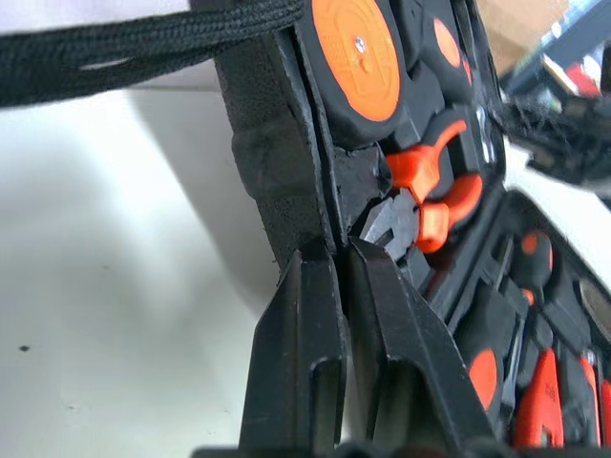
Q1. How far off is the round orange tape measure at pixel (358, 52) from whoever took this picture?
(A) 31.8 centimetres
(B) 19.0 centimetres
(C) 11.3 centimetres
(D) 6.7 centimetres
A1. C

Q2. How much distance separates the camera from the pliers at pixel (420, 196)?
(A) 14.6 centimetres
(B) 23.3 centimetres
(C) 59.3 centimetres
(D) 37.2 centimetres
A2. A

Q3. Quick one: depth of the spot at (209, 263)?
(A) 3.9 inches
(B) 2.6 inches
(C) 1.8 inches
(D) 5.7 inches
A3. D

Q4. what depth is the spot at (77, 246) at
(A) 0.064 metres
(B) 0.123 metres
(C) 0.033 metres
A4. B

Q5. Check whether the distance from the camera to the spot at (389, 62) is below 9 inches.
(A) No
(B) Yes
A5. B

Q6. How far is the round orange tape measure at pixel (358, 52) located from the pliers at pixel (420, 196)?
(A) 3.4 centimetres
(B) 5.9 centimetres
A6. B

